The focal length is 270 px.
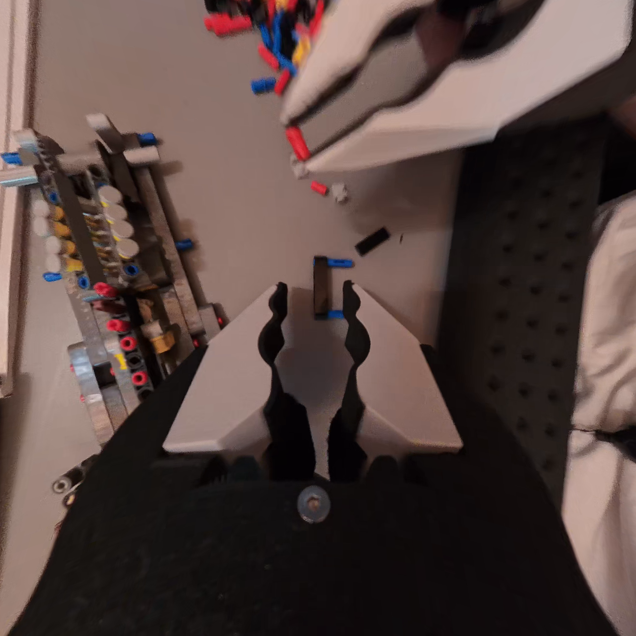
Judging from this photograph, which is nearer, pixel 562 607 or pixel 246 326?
pixel 562 607

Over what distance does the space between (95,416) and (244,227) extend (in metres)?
0.13

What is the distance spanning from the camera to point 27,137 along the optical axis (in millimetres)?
123

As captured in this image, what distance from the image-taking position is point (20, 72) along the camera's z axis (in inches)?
5.67

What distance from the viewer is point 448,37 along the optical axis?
12.6 cm

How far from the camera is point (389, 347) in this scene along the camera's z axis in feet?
0.31

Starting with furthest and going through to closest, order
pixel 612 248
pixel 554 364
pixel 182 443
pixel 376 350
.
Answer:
pixel 612 248 > pixel 554 364 > pixel 376 350 > pixel 182 443

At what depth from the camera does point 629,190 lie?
26.8 centimetres

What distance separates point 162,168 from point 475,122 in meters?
0.16

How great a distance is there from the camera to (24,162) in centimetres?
13.6

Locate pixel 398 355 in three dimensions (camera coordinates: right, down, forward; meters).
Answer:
(0.027, 0.013, 0.090)

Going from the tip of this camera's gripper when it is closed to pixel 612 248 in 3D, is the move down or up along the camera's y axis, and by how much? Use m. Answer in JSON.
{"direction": "up", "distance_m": 0.043}

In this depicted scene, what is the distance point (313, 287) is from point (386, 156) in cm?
8.8

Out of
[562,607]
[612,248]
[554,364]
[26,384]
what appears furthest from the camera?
[612,248]

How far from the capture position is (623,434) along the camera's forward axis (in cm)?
16.6

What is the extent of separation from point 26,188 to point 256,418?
18.6 cm

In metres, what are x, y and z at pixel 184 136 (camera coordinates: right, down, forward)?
(-0.080, -0.109, 0.160)

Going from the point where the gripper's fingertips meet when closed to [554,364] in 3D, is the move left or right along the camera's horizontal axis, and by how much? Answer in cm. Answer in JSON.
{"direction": "right", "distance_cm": 15.1}

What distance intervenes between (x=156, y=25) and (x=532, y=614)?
281mm

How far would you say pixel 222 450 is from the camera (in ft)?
0.20

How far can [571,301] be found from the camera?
17.5 centimetres

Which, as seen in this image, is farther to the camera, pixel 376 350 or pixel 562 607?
pixel 376 350

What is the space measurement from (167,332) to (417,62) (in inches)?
9.65

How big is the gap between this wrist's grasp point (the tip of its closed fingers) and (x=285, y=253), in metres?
0.04

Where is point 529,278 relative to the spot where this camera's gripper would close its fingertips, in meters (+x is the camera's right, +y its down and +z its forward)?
(0.135, -0.011, 0.017)

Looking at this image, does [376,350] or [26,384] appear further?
[26,384]

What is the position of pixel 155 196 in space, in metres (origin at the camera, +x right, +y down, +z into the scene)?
(-0.090, -0.067, 0.148)
